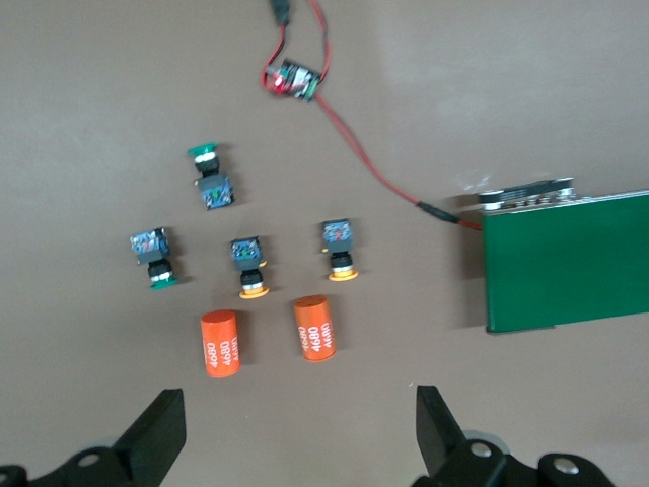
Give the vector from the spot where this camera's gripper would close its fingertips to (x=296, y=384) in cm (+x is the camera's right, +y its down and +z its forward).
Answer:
(-3.6, 13.9, 41.7)

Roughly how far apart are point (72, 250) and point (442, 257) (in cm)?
50.5

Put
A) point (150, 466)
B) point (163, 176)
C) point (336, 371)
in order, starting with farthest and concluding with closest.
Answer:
point (336, 371), point (163, 176), point (150, 466)

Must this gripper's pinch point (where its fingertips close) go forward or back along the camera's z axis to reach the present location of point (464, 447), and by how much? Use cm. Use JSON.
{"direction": "back", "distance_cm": 5.6}

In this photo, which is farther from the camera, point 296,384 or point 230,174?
point 296,384

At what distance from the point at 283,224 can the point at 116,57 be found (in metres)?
0.288

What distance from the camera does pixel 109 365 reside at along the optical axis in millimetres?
572

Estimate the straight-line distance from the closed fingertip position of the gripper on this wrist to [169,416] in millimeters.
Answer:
53

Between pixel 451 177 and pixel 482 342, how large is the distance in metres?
0.243

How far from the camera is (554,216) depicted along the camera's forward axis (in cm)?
45.2

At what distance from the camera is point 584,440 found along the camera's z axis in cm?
60.5

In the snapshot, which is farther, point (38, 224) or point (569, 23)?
point (38, 224)

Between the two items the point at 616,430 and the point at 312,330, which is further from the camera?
the point at 616,430

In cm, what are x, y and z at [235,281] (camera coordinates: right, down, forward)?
(-12.8, 4.7, 54.6)

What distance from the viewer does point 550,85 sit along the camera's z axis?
48.4 centimetres

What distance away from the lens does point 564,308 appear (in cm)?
47.6

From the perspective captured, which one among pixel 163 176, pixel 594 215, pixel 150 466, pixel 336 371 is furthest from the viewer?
pixel 336 371

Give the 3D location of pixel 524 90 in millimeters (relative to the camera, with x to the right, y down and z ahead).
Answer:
(245, -196, 486)

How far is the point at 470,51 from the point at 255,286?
0.398 metres

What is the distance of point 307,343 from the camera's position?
52.1 centimetres

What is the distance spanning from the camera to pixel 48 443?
60.1cm

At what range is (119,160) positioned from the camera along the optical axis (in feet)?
1.656

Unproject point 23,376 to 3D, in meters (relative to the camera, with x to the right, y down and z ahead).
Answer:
(-0.448, 0.190, 0.574)

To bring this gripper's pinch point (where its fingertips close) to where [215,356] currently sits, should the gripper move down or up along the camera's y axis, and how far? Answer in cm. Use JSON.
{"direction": "down", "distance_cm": 8.2}

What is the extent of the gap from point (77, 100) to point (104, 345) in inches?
13.16

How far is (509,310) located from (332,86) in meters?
0.351

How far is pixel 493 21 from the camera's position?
46.7 cm
